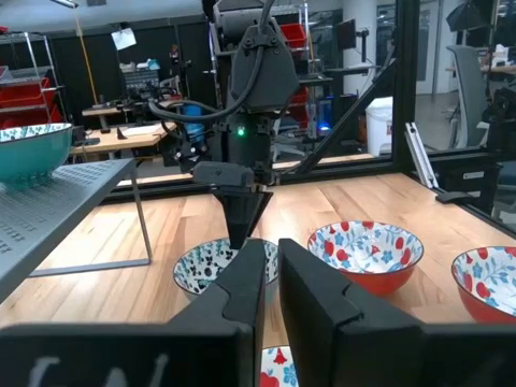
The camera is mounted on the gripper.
Question: After going 100 millimeters forward, am I still short of the red-flowered mini bowl seen at (369, 248)?
1) No
2) Yes
Answer: 2

Question: Give the along-axis distance from the fingertip plane to the teal bowl seen at (13, 156).
1) 229 millimeters
2) 364 millimeters
3) 144 millimeters
Answer: 1

Question: Horizontal alignment with the teal bowl seen at (13, 156) requires moving which way, left or right?
1) right
2) left
Answer: 2

Question: Is the red-flowered mini bowl seen at (369, 248) right of the gripper or left of it?
1) right
2) left
Answer: 1

